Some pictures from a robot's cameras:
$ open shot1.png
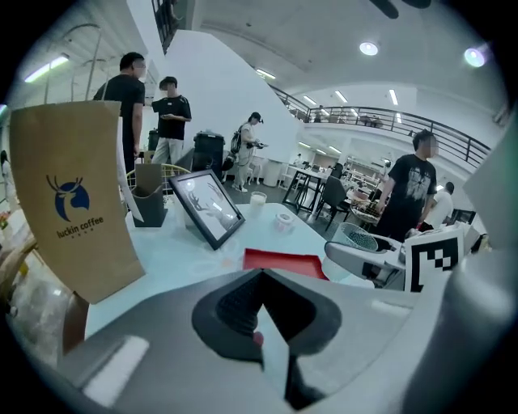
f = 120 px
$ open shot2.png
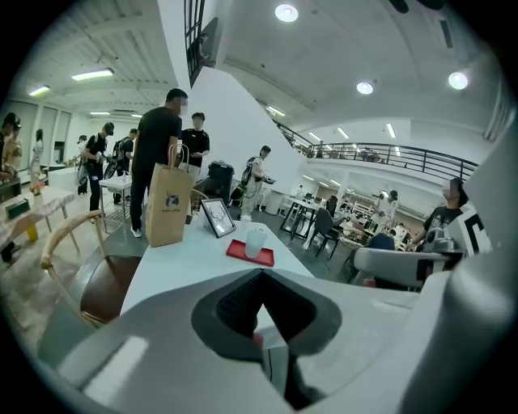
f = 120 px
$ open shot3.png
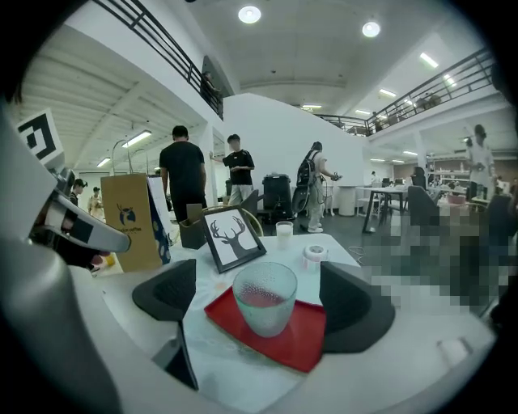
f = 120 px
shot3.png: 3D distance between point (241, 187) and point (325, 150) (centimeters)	220.9
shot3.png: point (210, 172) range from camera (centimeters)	245.5
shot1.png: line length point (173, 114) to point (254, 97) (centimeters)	195.8
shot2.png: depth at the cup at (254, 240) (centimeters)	46.6
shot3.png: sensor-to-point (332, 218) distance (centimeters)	240.0
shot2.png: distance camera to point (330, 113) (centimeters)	380.6
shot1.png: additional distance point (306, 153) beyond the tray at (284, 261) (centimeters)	423.5
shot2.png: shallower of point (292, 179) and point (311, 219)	point (311, 219)
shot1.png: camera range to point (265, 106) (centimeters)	243.3
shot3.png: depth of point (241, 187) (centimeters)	202.3
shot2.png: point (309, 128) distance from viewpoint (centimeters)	480.1
